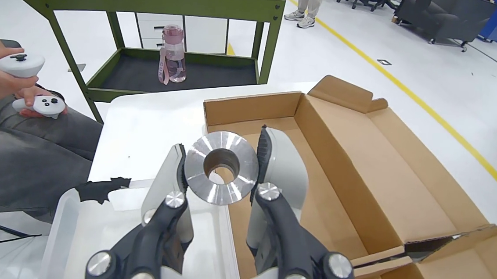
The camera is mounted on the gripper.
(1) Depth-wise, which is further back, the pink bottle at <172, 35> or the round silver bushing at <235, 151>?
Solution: pink bottle
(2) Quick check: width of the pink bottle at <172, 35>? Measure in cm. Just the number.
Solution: 9.2
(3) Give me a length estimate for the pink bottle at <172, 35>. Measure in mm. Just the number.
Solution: 221
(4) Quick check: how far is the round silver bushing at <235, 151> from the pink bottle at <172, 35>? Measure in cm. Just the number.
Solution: 79.8
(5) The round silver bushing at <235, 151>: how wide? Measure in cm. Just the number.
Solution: 3.8
